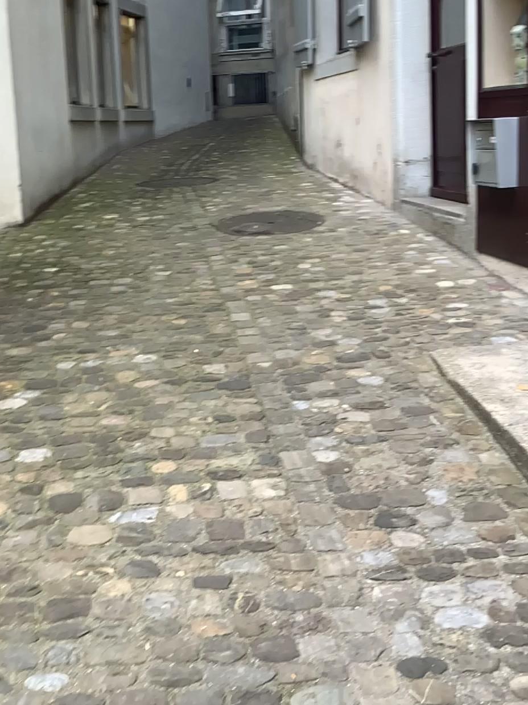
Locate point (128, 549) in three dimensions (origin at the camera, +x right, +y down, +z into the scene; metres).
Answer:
(-0.35, 0.51, 2.40)

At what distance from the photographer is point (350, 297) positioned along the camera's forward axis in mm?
4292

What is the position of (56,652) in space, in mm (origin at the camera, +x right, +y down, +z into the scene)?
(-457, 654, 2034)

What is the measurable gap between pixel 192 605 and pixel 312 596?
11.2 inches

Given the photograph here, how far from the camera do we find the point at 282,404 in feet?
10.6

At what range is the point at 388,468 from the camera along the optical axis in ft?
9.13

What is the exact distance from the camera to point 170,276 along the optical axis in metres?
4.81

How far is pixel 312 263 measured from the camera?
16.1 ft

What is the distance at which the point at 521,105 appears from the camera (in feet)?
14.7

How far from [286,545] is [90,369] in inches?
56.0

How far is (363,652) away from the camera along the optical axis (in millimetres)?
2064

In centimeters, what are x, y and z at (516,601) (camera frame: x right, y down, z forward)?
(58, 57, 221)

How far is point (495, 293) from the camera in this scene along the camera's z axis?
166 inches

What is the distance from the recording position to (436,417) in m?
3.08
